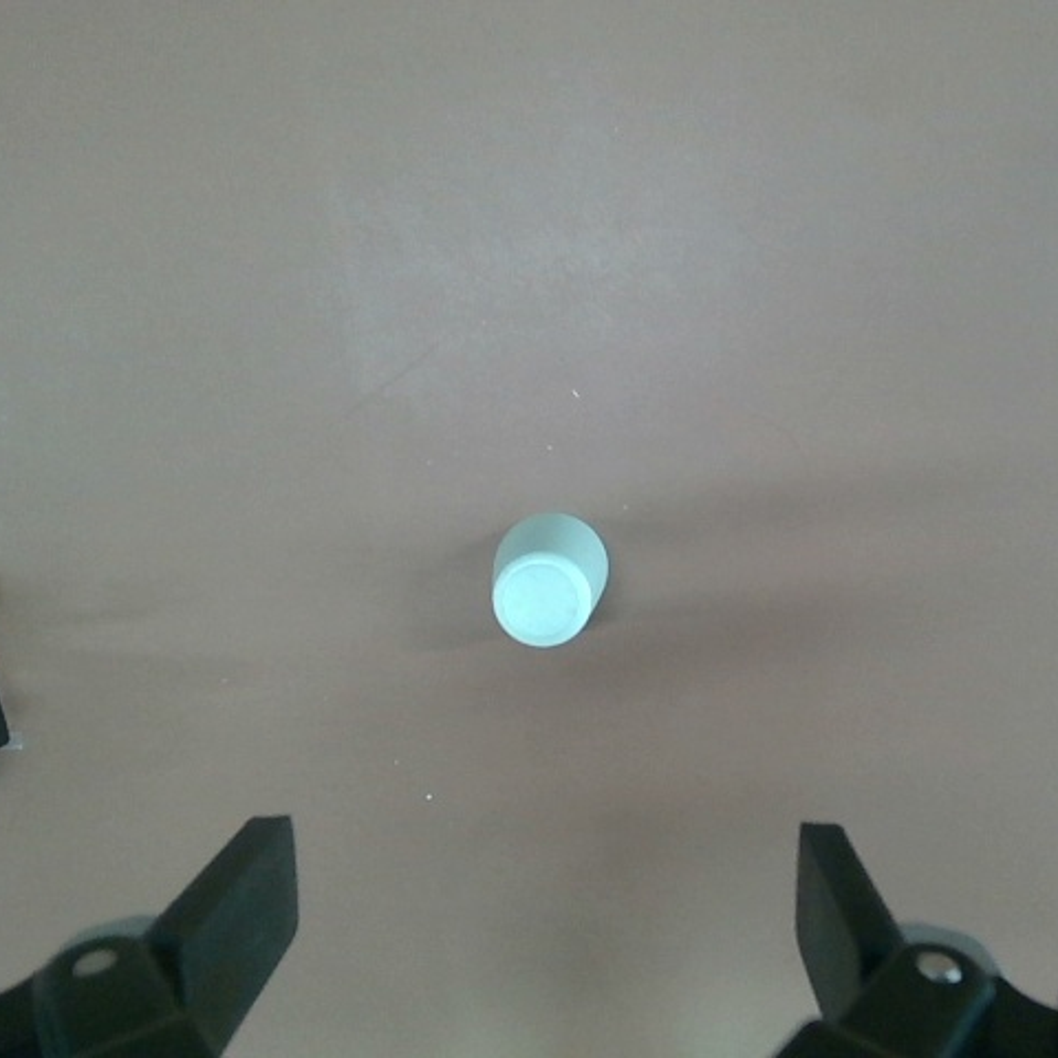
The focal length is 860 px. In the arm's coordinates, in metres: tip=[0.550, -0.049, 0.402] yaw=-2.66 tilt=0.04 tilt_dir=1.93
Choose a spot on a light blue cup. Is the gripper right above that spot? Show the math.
Light blue cup: at (549, 563)
Going straight down, the gripper lands at: (592, 527)
Offset right in the image: about -0.023 m
Offset up in the image: about -0.007 m
Image right, in the arm's axes = (cos(yaw), sin(yaw)) = (cos(-2.66), sin(-2.66)) = (-0.886, -0.463)
Image up, in the arm's axes = (-sin(yaw), cos(yaw)) = (0.463, -0.886)
Move = offset right * image right + offset up * image up = -0.023 * (-0.886, -0.463) + (-0.007) * (0.463, -0.886) = (0.017, 0.017) m
Target = tip + move = (0.550, -0.049) + (0.017, 0.017) = (0.567, -0.032) m
Length of the move = sqrt(0.017^2 + 0.017^2) = 0.024 m
Lined up (within 0.02 m)? 0.024 >= 0.02, so no
